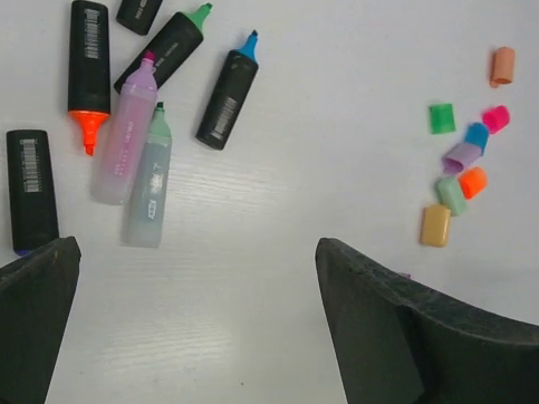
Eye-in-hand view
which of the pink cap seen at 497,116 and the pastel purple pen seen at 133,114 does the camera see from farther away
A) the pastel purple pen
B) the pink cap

B

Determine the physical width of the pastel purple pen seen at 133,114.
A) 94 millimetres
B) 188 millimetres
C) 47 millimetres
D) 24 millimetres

D

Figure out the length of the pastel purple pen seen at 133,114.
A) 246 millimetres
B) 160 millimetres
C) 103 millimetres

C

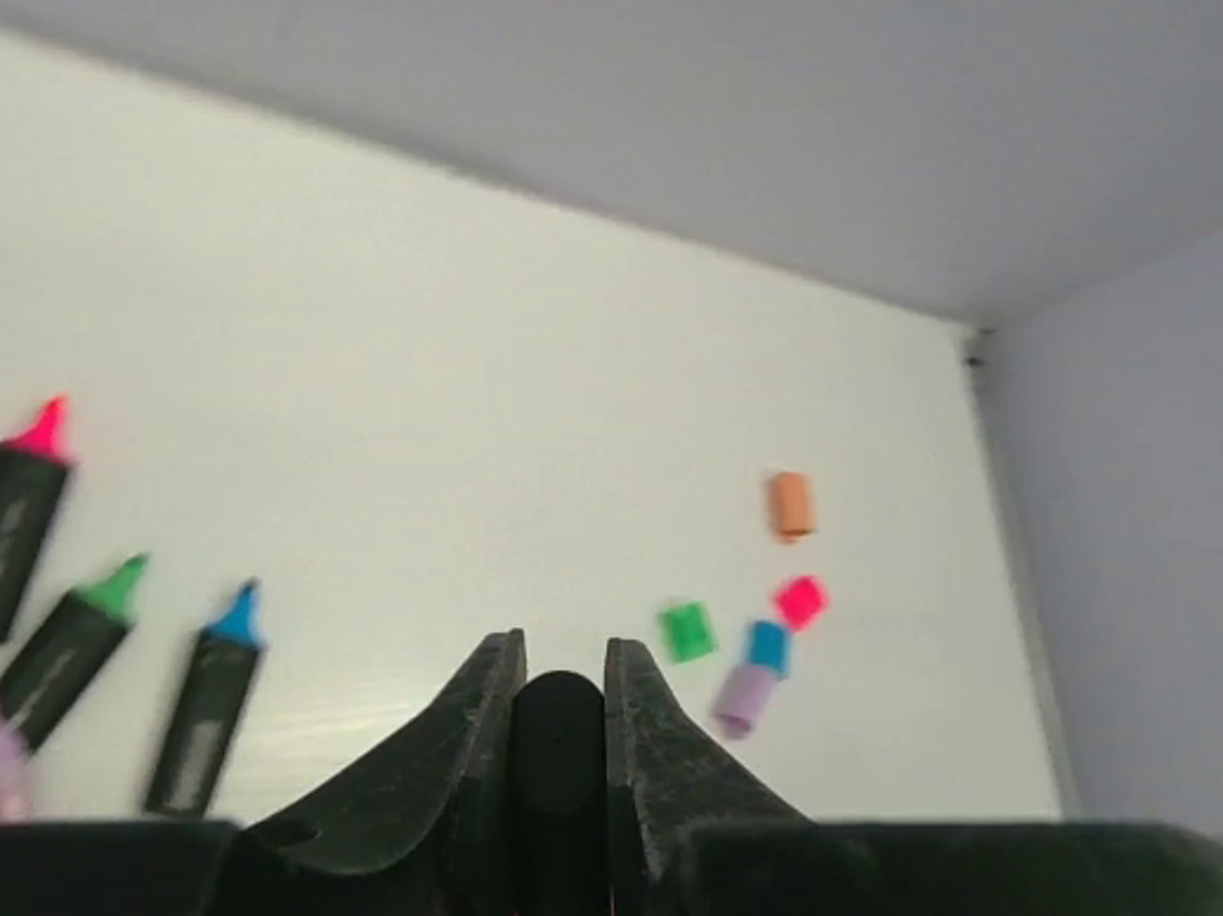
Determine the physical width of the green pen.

25 millimetres

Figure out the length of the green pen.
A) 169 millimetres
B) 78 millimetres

B

